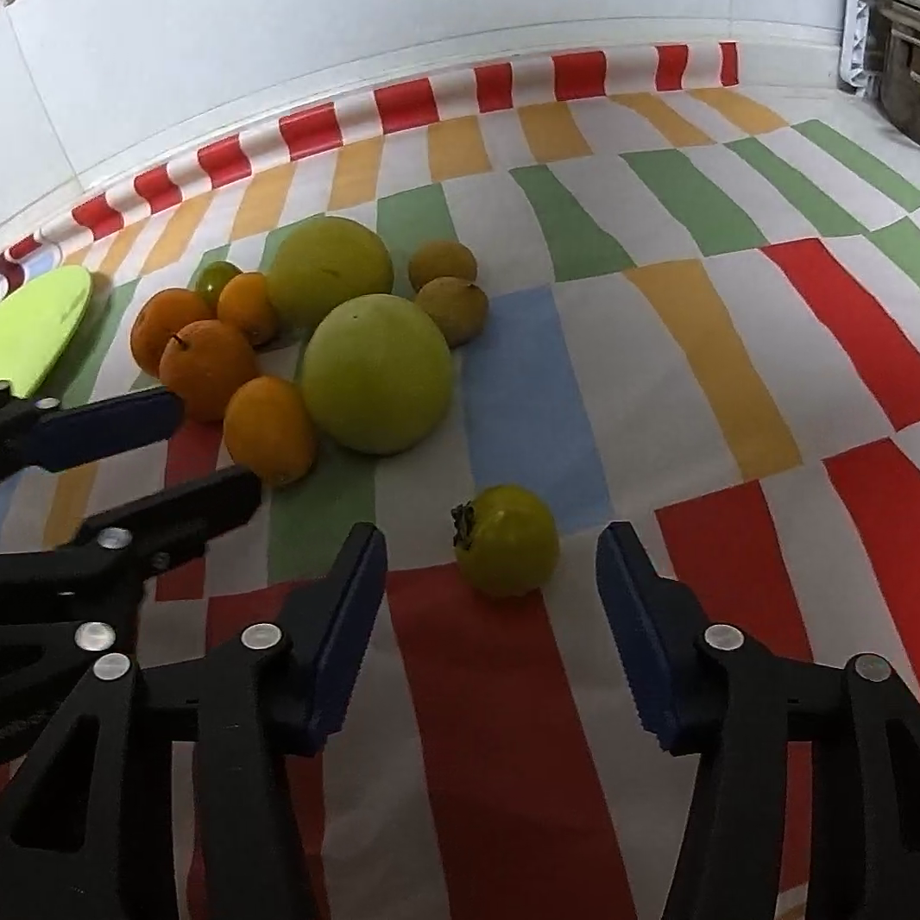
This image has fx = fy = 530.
| the yellow-green persimmon located at (507, 538) width across (m) | 0.025 |
| lens-to-checkered cloth located at (872, 403) distance (m) | 0.155 |
